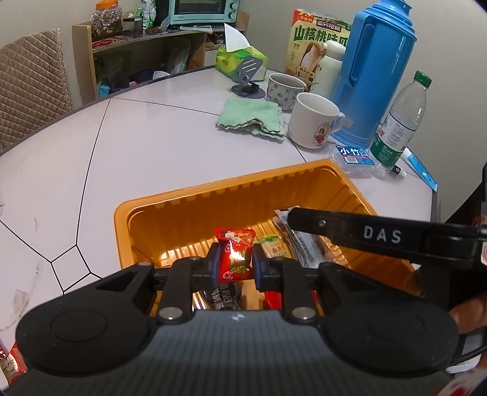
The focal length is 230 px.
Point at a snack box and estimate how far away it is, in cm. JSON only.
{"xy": [313, 39], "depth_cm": 47.6}
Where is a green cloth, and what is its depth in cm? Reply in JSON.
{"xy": [250, 118], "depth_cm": 40.1}
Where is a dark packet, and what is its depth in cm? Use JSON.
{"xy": [227, 294], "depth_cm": 20.2}
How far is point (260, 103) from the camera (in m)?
0.448
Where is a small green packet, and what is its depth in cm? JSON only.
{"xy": [272, 243], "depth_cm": 25.7}
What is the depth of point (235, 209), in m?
0.252
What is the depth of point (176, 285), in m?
0.076
